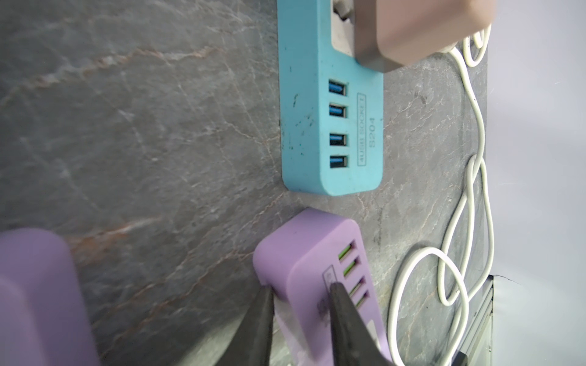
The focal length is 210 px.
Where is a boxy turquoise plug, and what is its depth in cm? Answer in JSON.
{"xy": [330, 90], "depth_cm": 9.5}
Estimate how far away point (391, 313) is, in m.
0.185
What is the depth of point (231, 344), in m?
0.062
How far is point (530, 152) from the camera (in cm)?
37.1
